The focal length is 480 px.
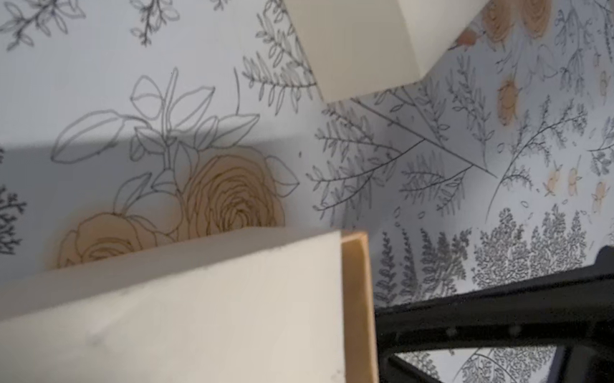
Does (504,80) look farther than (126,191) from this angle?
Yes

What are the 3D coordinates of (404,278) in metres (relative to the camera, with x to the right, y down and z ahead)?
(0.037, 0.034, 0.205)

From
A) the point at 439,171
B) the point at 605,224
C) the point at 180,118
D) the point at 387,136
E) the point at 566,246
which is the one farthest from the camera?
the point at 605,224

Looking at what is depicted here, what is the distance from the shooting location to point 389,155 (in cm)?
19.8

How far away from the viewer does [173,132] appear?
12.7 cm

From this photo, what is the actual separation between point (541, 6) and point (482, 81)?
71 mm

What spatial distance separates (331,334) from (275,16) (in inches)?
3.59

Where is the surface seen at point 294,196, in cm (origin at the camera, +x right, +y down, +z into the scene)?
(-0.5, 0.2, 16.0)

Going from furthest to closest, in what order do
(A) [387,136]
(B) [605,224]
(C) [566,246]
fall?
1. (B) [605,224]
2. (C) [566,246]
3. (A) [387,136]

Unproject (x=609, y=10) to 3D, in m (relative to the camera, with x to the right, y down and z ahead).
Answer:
(0.177, -0.099, 0.364)

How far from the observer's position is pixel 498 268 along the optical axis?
265mm

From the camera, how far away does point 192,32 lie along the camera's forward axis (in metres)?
0.133

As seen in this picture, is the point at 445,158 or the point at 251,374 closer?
the point at 251,374

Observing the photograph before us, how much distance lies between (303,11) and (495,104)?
0.443 feet

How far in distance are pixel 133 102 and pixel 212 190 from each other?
3.2 cm

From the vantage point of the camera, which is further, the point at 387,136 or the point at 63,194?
the point at 387,136

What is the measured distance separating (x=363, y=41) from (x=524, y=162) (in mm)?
164

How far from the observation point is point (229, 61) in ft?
0.466

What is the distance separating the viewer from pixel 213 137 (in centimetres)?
13.7

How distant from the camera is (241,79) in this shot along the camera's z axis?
0.145m

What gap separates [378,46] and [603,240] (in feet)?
0.965

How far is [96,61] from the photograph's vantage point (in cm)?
11.2

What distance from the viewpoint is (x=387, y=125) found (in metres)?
0.197
